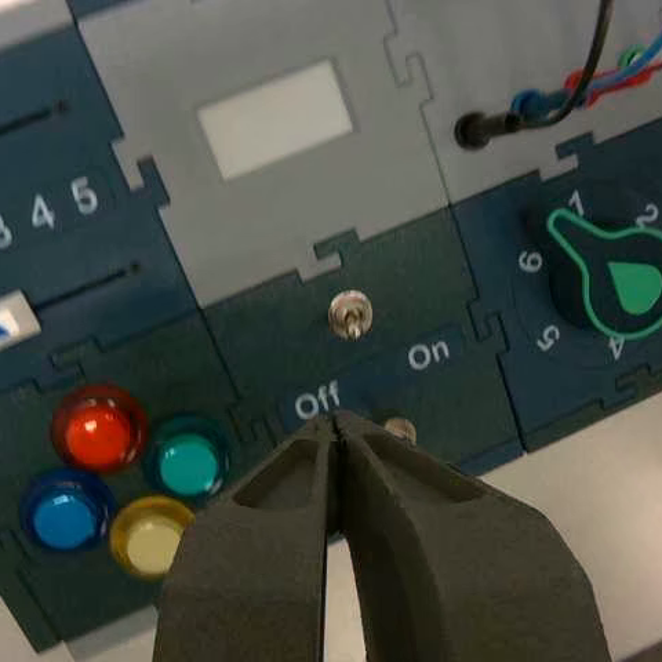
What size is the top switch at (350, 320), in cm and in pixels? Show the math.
Physical span ≈ 1.8 cm
Edge pixels: (350, 290), (350, 339)
Span in pixels = 339 − 290 = 49 px
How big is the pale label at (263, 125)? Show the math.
Physical span ≈ 4.9 cm
Edge pixels: (210, 146), (341, 95)
Span in pixels = √((341 − 210)² + (146 − 95)²) = 141 px
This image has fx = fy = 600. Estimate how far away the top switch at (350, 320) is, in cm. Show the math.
Depth = focal length × physical span / span in pixels = 600 × 1.8 / 49 = 22.0 cm
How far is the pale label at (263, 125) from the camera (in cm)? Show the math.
Depth = focal length × physical span / span in pixels = 600 × 4.9 / 141 = 20.9 cm
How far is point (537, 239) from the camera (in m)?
0.223
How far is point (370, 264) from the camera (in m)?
0.220
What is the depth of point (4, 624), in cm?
29.9
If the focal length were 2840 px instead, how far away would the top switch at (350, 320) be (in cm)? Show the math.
Depth = focal length × physical span / span in pixels = 2840 × 1.8 / 49 = 104.3 cm
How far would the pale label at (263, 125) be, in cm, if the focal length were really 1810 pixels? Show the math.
Depth = focal length × physical span / span in pixels = 1810 × 4.9 / 141 = 62.9 cm
